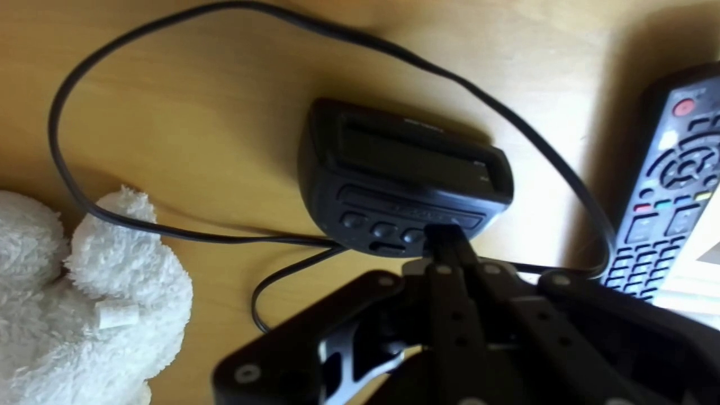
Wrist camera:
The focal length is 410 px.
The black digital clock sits 0.163 m from the camera.
